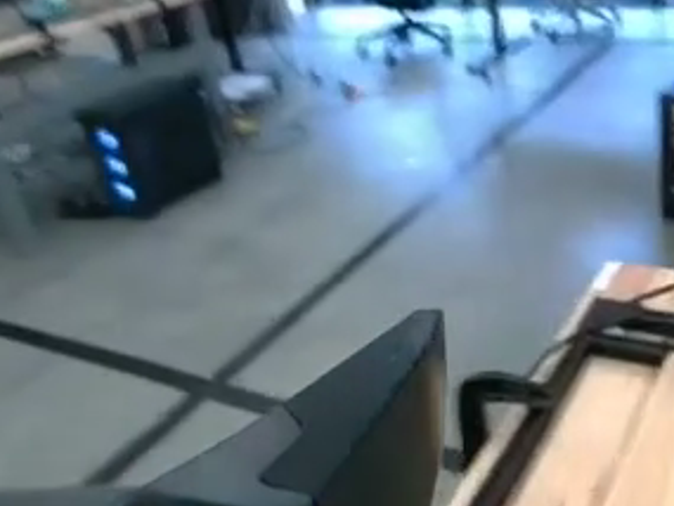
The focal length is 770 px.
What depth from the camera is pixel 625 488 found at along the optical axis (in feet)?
2.064

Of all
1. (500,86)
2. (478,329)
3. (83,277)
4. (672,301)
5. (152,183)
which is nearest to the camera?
(672,301)

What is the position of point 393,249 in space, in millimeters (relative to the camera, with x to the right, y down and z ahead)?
(218, -15, 2865)

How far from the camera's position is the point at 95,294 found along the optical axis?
299.1 cm

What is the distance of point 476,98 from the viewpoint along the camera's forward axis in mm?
4289

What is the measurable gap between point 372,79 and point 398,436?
501.0 cm

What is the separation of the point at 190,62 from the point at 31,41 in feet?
2.462

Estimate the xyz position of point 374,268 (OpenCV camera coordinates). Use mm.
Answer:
(144, 52, 2764)

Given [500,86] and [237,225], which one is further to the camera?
[500,86]

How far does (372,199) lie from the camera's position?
129.59 inches

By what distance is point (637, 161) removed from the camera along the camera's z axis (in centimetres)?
315.0

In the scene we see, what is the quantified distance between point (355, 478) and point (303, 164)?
12.378 feet

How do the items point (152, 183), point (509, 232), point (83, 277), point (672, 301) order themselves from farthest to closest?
point (152, 183) > point (83, 277) > point (509, 232) > point (672, 301)

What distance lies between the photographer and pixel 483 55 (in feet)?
16.447

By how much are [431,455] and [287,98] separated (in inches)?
189.89

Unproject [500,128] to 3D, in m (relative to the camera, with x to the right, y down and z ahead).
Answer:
(0.825, -0.630, 3.798)

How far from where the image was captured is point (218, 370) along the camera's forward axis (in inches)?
94.93

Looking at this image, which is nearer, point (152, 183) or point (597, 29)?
point (152, 183)

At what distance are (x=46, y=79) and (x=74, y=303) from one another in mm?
1215

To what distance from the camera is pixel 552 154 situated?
3.369 m

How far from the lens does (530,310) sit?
233.6 cm

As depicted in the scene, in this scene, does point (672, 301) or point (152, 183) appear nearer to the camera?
point (672, 301)

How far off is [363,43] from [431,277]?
3.292 m
